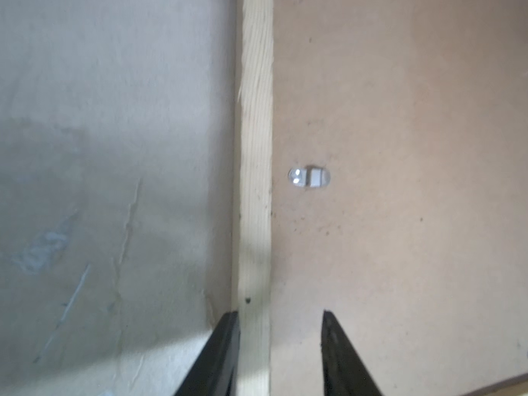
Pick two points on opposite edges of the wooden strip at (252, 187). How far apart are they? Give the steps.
Actual span ≈ 1.7 cm
Edges: (235, 187), (271, 187)
Span in the image = 271 - 235 = 36 px
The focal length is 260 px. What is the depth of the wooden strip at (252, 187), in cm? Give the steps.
Depth = focal length · actual span / span in the image = 260 · 1.7 / 36 = 12.3 cm
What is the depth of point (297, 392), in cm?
13.6
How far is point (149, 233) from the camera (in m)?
0.119
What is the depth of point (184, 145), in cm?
12.4
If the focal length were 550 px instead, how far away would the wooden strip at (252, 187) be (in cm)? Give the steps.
Depth = focal length · actual span / span in the image = 550 · 1.7 / 36 = 26.0 cm
